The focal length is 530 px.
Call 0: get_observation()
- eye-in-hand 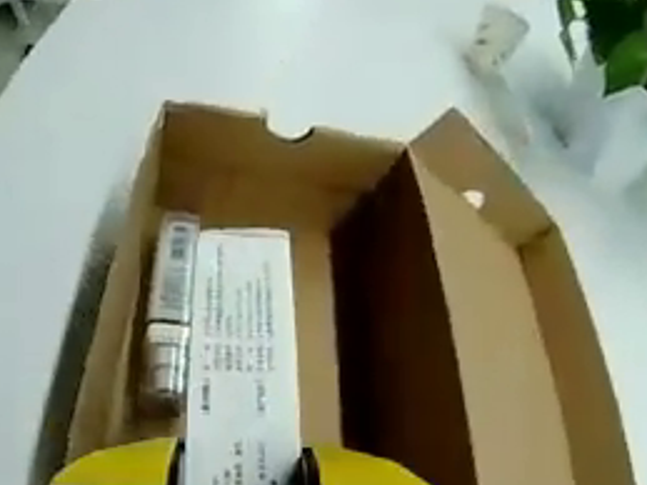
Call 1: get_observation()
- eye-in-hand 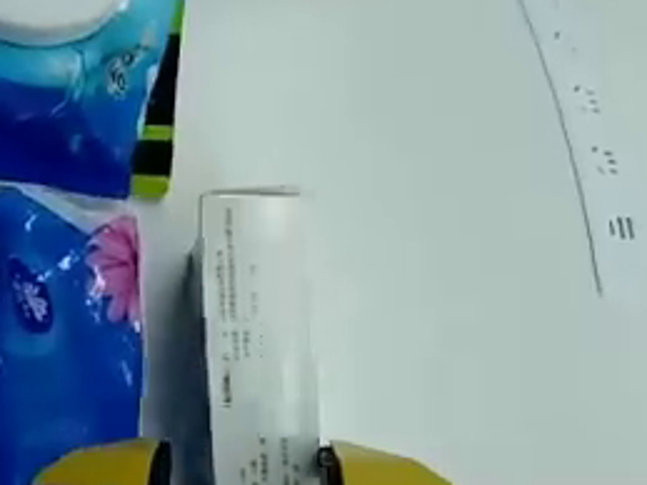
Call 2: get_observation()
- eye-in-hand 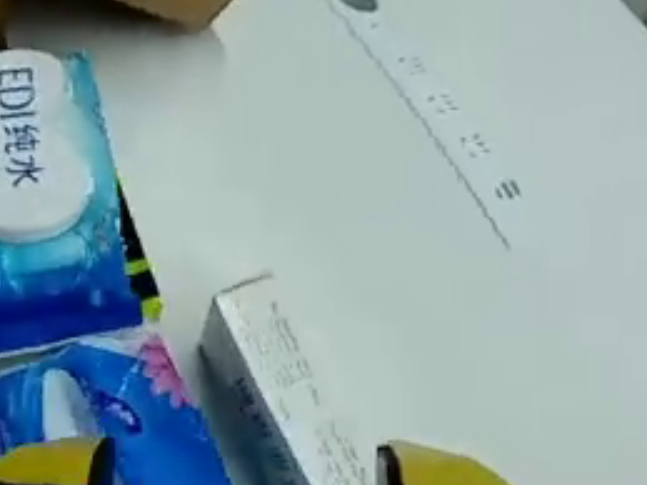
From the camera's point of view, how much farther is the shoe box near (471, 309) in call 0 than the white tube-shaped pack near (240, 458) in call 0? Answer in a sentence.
The shoe box near (471, 309) in call 0 is farther from the camera than the white tube-shaped pack near (240, 458) in call 0 by 16.1 centimetres.
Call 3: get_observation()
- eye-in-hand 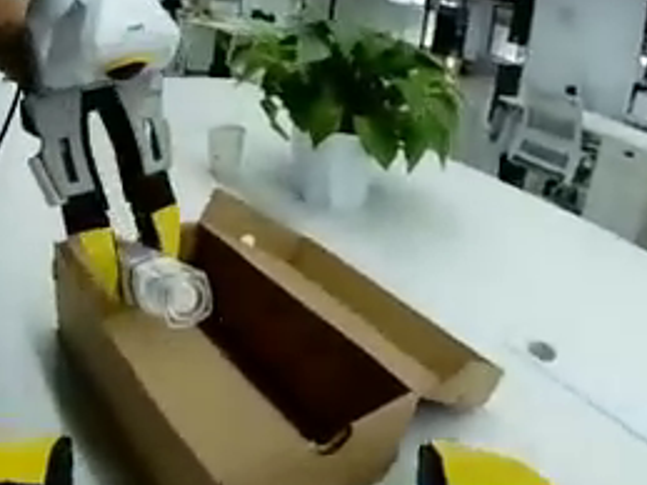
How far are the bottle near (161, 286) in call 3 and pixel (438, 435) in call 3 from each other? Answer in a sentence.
The bottle near (161, 286) in call 3 and pixel (438, 435) in call 3 are 28.7 centimetres apart.
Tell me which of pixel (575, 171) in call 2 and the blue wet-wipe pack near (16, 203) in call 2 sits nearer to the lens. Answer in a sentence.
Measured from the camera, the closer of pixel (575, 171) in call 2 and the blue wet-wipe pack near (16, 203) in call 2 is the blue wet-wipe pack near (16, 203) in call 2.
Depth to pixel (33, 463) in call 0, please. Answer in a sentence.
The depth of pixel (33, 463) in call 0 is 21.7 centimetres.
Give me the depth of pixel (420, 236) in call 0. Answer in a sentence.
In camera coordinates, pixel (420, 236) in call 0 has a depth of 28.7 centimetres.
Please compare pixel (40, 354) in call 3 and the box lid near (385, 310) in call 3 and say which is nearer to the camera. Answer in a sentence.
Measured from the camera, the closer of pixel (40, 354) in call 3 and the box lid near (385, 310) in call 3 is pixel (40, 354) in call 3.
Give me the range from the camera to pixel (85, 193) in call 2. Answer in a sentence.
From where the picture was taken, pixel (85, 193) in call 2 is about 19.0 centimetres away.
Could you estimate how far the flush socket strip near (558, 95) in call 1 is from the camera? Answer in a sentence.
The photo places the flush socket strip near (558, 95) in call 1 at a depth of 29.9 centimetres.
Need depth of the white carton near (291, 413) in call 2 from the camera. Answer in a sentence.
The depth of the white carton near (291, 413) in call 2 is 18.3 centimetres.
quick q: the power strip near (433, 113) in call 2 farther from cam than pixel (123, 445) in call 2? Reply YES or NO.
YES
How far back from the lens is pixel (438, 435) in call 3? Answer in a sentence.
Judging by eye, pixel (438, 435) in call 3 is 42.7 centimetres from the camera.
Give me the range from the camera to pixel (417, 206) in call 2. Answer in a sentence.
Pixel (417, 206) in call 2 has a depth from the camera of 33.8 centimetres.
